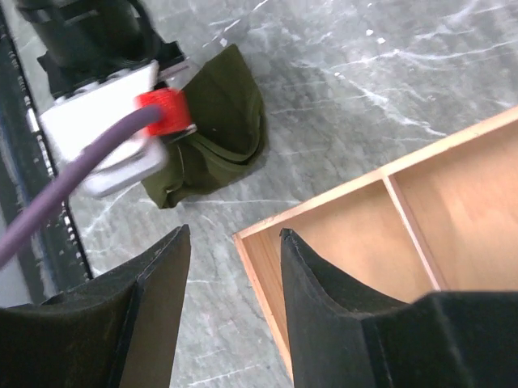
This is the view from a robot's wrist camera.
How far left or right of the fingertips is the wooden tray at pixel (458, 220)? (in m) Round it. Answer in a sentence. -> The left/right gap between the gripper fingers and the wooden tray at pixel (458, 220) measures 0.15 m right.
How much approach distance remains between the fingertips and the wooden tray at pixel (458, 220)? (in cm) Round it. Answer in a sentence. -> The axial distance from the jaws to the wooden tray at pixel (458, 220) is 6 cm.
